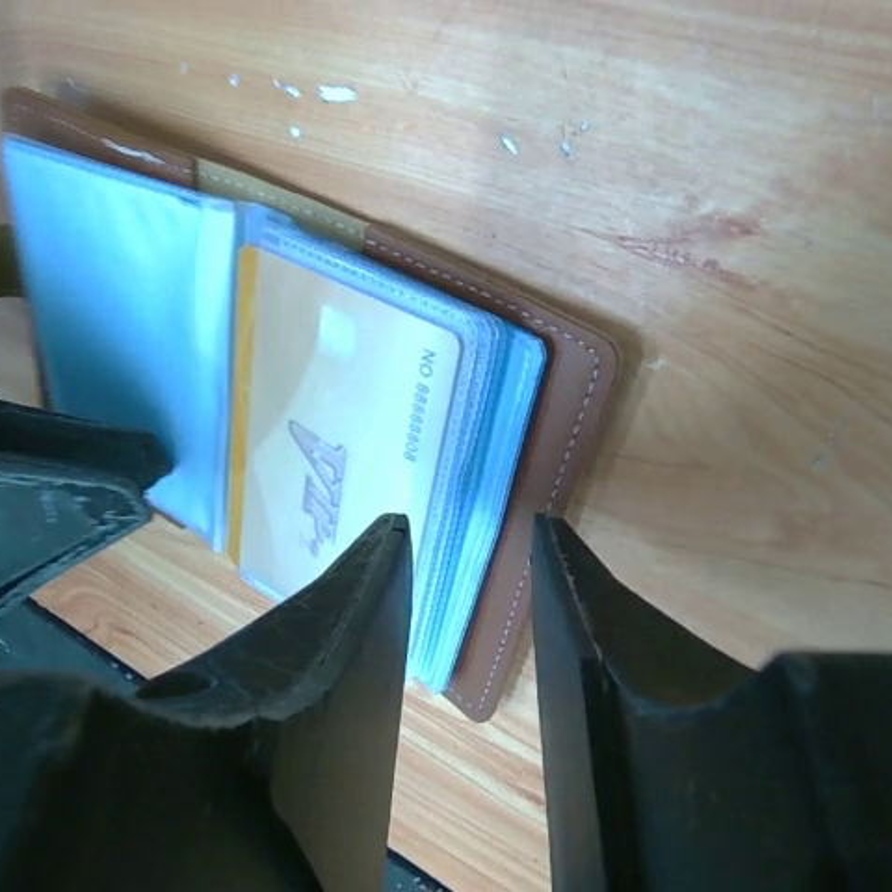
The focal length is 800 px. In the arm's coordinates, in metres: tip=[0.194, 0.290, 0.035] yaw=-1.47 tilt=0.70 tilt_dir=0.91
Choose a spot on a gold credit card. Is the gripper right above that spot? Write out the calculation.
Gold credit card: at (342, 372)
Where the gripper would land: (478, 505)
Offset right in the picture ≈ -0.031 m
Offset up in the picture ≈ 0.024 m
Picture right, in the arm's axes = (cos(yaw), sin(yaw)) = (cos(-1.47), sin(-1.47)) = (0.101, -0.995)
Picture up, in the arm's axes = (-sin(yaw), cos(yaw)) = (0.995, 0.101)
Move = offset right · picture right + offset up · picture up = -0.031 · (0.101, -0.995) + 0.024 · (0.995, 0.101) = (0.021, 0.033) m
New position = tip + move = (0.194, 0.290) + (0.021, 0.033) = (0.215, 0.323) m
Length of the move = √(0.021² + 0.033²) = 0.039 m
Lined up (within 0.02 m)? 0.039 ≥ 0.02, so no
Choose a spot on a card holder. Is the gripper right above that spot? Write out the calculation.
Card holder: at (41, 119)
Where the gripper would land: (478, 505)
Offset right in the picture ≈ -0.122 m
Offset up in the picture ≈ 0.073 m
Picture right, in the arm's axes = (cos(yaw), sin(yaw)) = (cos(-1.47), sin(-1.47)) = (0.101, -0.995)
Picture up, in the arm's axes = (-sin(yaw), cos(yaw)) = (0.995, 0.101)
Move = offset right · picture right + offset up · picture up = -0.122 · (0.101, -0.995) + 0.073 · (0.995, 0.101) = (0.060, 0.129) m
New position = tip + move = (0.194, 0.290) + (0.060, 0.129) = (0.254, 0.419) m
Length of the move = √(0.060² + 0.129²) = 0.142 m
Lined up (within 0.02 m)? 0.142 ≥ 0.02, so no
